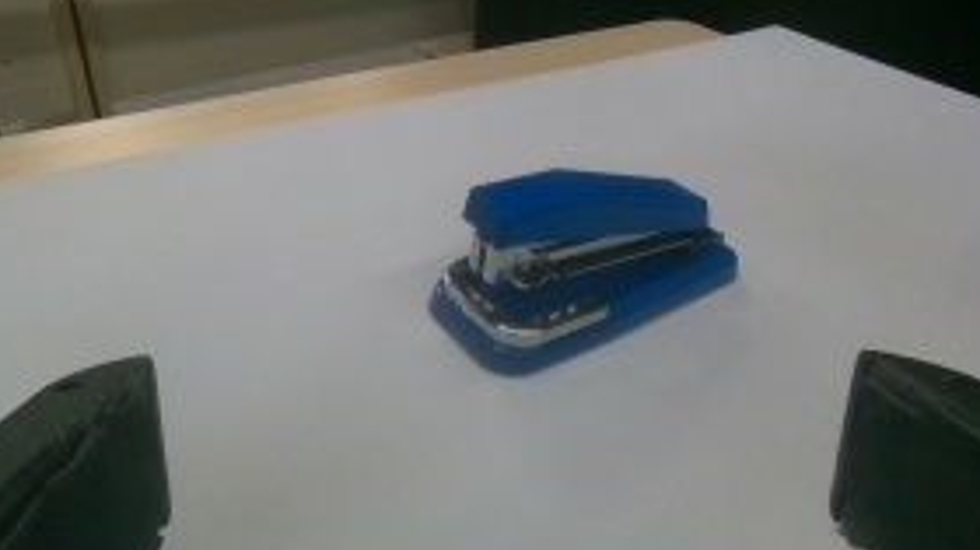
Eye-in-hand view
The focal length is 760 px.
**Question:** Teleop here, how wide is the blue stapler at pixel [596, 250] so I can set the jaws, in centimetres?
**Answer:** It's about 6.8 cm across.

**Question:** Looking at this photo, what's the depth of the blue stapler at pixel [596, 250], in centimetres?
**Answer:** Roughly 29.4 cm from the viewpoint.

